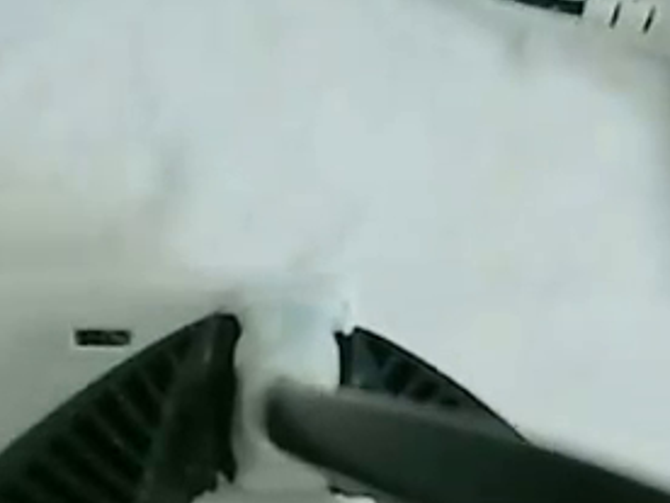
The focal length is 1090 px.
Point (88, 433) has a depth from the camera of 0.111 m.
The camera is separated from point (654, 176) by 0.237 m.
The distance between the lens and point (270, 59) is 0.228 m.
